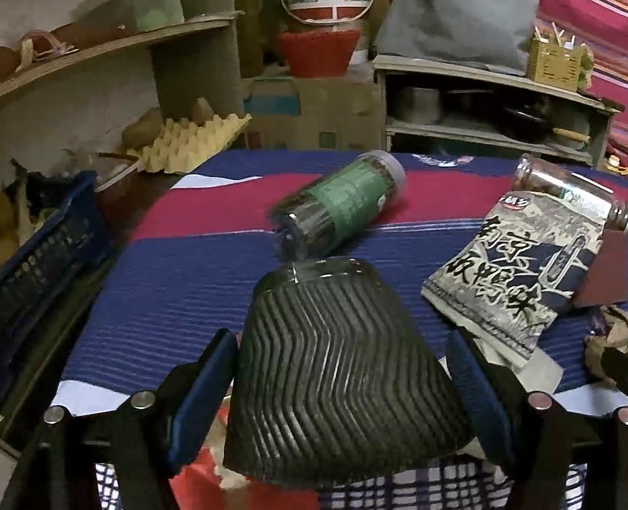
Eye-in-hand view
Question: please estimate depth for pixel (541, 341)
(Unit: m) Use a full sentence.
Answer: The image puts pixel (541, 341) at a depth of 0.191 m.

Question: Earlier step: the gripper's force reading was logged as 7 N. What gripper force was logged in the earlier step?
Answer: The logged gripper force was 7 N.

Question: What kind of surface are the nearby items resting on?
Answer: They are on a surface covered with a blue, red and white striped cloth.

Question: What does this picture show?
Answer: A gripper's two fingers are on either side of a dark, zigzag-ribbed object on a cloth-covered surface, with a green-labelled jar, a printed pouch and other items around it and cluttered shelves behind.

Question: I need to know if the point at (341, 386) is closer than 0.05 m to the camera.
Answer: No.

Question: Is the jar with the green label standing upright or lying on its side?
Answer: Lying on its side

